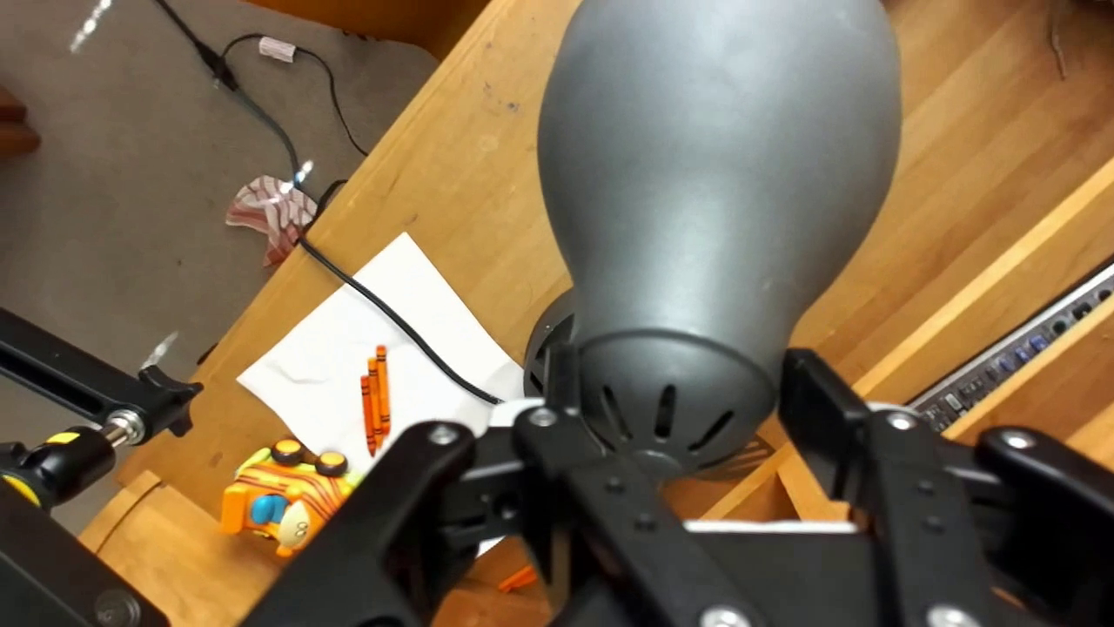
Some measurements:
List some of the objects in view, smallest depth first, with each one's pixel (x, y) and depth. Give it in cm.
1. orange toy car: [285, 498]; 57.5 cm
2. white paper sheet: [311, 379]; 59.3 cm
3. red striped cloth: [269, 205]; 125.5 cm

